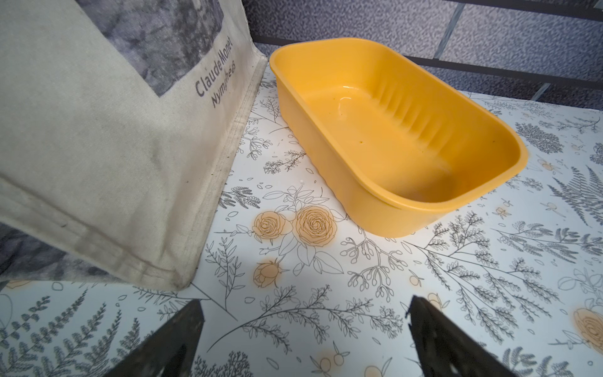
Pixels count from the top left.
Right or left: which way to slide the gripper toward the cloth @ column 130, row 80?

left

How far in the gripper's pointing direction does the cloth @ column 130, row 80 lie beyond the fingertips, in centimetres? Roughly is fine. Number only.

8

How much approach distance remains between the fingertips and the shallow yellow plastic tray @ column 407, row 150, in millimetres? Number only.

197

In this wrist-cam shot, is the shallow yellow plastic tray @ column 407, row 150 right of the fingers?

yes

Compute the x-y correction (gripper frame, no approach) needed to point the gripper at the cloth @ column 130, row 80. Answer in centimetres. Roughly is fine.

10 to the left, 8 up

